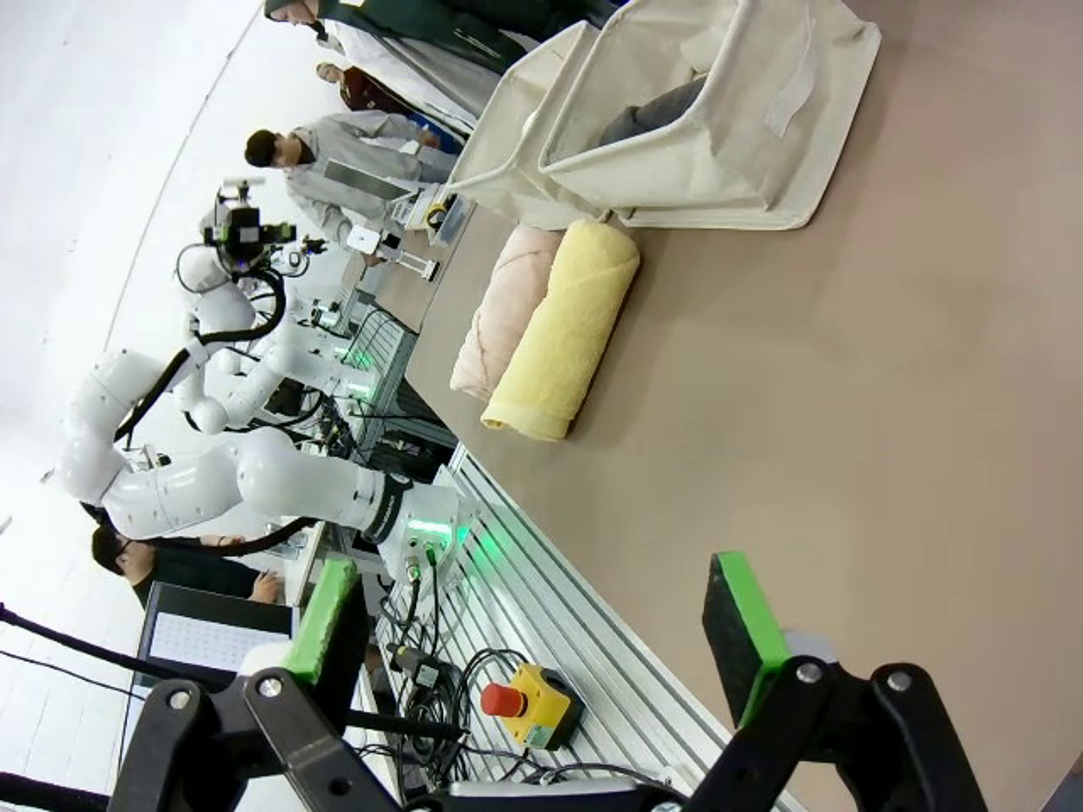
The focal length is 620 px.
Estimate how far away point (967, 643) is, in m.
0.229
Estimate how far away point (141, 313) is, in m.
4.221
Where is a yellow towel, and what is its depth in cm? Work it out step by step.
Pixel: (538, 393)
Endpoints: (521, 432), (614, 229)
Size in the image = sqrt((614 - 521)^2 + (432 - 229)^2) = 223 px
Physical size: about 20.8 cm
Distance from the camera = focal length * physical size / size in the image = 620 * 20.8 / 223 = 57.8 cm
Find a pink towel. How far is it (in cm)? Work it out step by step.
Pixel: (516, 286)
Endpoints: (470, 395), (541, 230)
Size in the image = sqrt((541 - 470)^2 + (395 - 230)^2) = 180 px
Physical size: about 21.1 cm
Distance from the camera = focal length * physical size / size in the image = 620 * 21.1 / 180 = 72.7 cm
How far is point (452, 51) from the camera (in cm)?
169.8
